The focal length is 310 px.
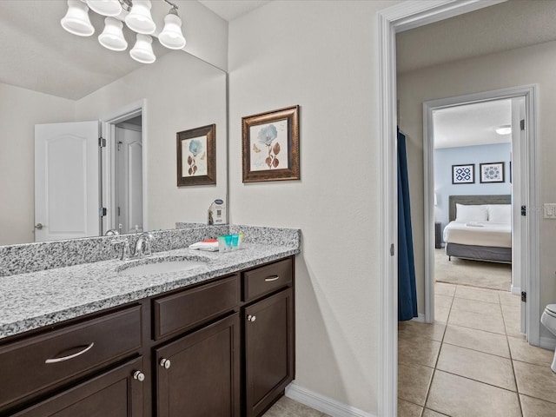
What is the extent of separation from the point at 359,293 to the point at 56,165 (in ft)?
5.31

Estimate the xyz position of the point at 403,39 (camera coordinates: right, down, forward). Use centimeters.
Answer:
(102, -137, 247)

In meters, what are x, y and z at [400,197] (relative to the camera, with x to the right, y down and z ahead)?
(1.06, -0.09, 2.65)

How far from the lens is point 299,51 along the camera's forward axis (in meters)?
1.86

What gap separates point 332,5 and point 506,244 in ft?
16.7

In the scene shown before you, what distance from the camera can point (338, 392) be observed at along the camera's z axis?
171 centimetres

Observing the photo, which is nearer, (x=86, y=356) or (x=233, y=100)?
(x=86, y=356)

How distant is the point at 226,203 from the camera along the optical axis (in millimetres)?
2193

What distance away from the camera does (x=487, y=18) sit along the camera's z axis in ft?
7.13

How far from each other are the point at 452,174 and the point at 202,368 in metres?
7.83

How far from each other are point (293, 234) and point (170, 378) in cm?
100

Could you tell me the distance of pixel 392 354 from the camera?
1.57m

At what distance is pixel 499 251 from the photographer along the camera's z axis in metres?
5.13

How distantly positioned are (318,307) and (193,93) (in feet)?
5.26

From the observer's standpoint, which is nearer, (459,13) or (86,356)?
(86,356)

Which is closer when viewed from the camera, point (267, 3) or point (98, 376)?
point (98, 376)

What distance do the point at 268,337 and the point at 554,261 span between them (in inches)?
93.5

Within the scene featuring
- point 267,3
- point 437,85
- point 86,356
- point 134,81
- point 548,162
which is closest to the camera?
point 86,356

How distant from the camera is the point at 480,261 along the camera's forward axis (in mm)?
5605

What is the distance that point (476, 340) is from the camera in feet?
8.46

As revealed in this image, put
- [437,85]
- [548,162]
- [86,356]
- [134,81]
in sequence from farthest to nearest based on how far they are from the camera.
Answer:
[437,85], [548,162], [134,81], [86,356]

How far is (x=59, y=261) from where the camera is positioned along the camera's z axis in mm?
1340

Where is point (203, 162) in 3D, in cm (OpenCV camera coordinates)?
(-52, -32, 212)
